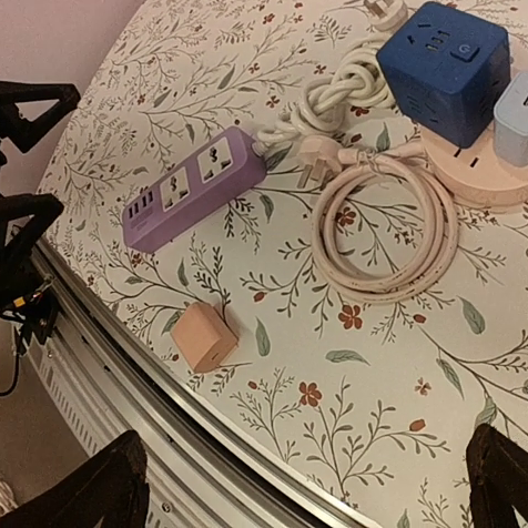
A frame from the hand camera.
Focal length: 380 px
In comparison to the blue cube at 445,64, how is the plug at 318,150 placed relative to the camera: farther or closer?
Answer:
farther
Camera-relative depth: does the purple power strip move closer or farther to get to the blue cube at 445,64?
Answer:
closer
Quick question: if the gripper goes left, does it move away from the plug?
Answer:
Yes.
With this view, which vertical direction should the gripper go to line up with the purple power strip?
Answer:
up
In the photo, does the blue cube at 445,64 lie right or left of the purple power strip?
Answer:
right
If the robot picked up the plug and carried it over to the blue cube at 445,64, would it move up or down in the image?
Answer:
up
